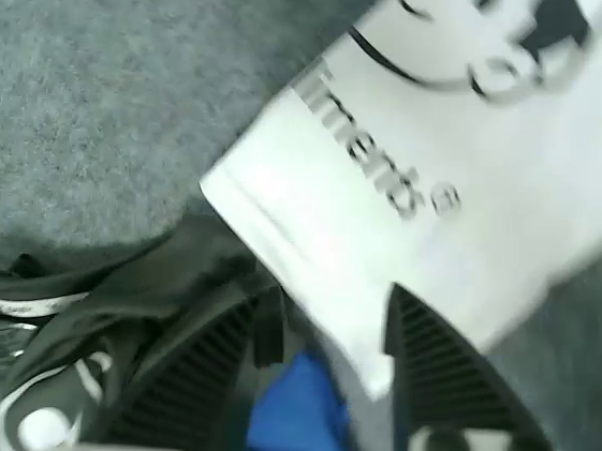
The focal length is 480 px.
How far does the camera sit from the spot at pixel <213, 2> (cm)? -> About 23.3cm
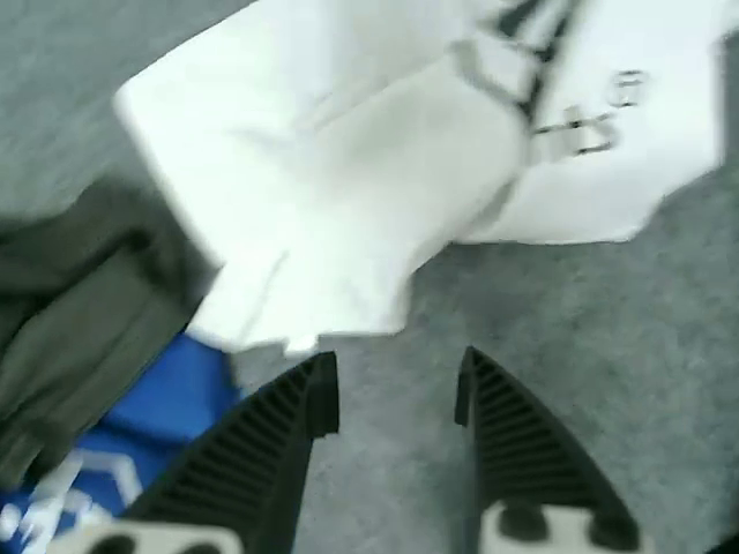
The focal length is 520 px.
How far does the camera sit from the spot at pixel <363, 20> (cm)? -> About 23.9cm
